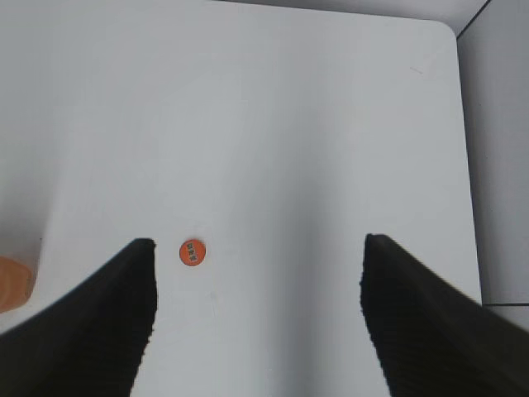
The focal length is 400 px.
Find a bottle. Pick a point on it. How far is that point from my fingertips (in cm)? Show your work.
Where the fingertips would meet: at (262, 268), depth ≈ 12.1 cm
Bottle: at (12, 285), depth ≈ 41.8 cm
Ahead = object depth - fingertip depth = 41.8 - 12.1 = 29.7 cm
Right of the fingertips ≈ -25.8 cm
Down from the fingertips ≈ 8.0 cm
Total distance = √(ahead² + right² + down²) = √(29.7² + (-25.8)² + 8.0²) = 40.1 cm
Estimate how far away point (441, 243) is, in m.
0.493
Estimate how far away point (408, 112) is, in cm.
53.1
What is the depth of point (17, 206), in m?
0.481
